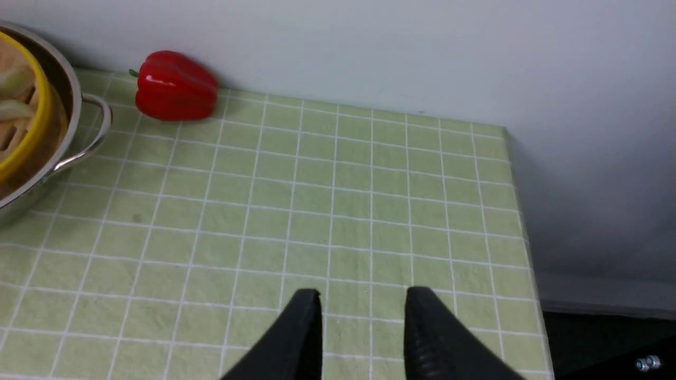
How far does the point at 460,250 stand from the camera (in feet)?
1.852

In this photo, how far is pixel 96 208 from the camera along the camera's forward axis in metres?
0.513

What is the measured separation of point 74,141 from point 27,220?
0.345 feet

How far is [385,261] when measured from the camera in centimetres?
54.0

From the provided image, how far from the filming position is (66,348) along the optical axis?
0.438 m

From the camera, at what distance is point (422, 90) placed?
24.61 inches

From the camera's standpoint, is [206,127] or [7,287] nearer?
[7,287]

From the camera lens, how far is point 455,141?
0.653 metres

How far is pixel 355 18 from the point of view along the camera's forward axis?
1.737ft

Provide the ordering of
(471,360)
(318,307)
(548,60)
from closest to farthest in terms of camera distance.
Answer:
1. (471,360)
2. (318,307)
3. (548,60)

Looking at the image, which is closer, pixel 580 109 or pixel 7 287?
pixel 7 287

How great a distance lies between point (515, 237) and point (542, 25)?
0.809 ft

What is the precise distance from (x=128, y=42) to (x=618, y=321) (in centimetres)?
146.2

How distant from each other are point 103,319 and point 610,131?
686 mm

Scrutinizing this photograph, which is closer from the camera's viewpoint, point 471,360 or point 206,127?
point 471,360

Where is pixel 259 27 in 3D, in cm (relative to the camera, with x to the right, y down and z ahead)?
(-10.1, -19.4, 54.3)

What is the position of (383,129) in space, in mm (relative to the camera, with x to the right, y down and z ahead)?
(47, -92, 641)

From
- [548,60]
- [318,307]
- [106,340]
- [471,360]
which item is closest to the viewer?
[471,360]

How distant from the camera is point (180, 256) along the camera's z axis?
0.501 m

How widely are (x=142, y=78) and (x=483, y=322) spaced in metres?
0.461

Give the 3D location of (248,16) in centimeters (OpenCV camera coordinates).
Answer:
(-11.0, -20.0, 53.0)

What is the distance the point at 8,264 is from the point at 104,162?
5.52 inches

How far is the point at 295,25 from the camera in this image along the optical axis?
0.539 m
